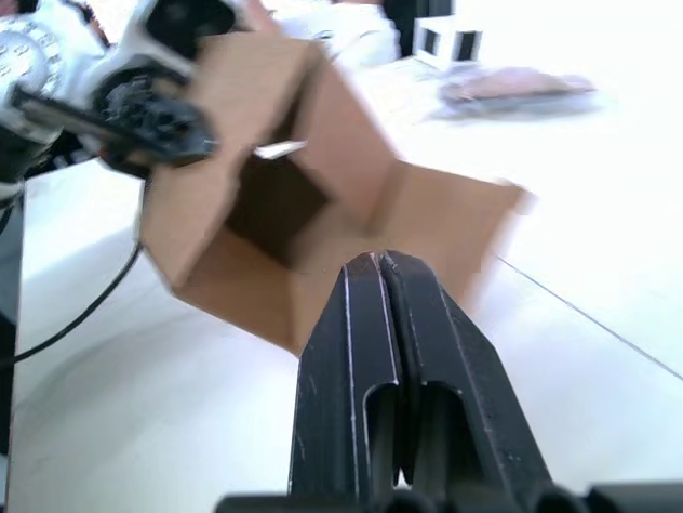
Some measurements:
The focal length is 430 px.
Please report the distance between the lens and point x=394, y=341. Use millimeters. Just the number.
65

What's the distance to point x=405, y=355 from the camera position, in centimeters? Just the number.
6.3

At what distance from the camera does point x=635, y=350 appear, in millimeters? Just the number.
280

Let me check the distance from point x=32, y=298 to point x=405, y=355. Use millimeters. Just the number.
459

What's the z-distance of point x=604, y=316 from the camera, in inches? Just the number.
12.0

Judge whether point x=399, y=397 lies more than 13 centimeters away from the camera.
no

